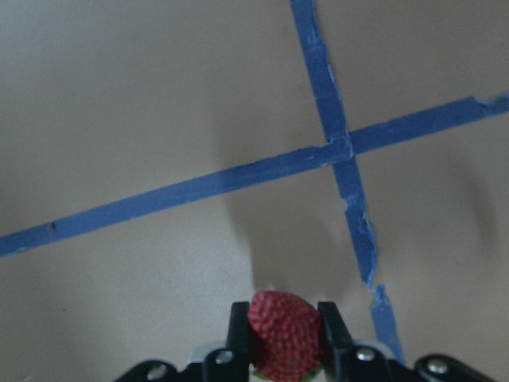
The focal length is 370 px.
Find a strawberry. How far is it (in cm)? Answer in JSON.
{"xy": [285, 322], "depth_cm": 13.4}
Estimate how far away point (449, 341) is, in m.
0.166
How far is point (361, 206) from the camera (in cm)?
15.5
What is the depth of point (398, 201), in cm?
15.4
